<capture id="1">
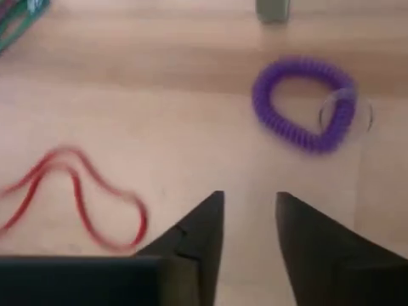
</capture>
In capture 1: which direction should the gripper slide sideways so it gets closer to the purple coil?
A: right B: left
A
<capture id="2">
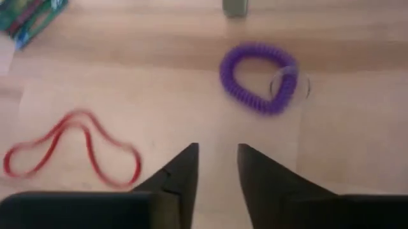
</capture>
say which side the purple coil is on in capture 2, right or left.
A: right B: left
A
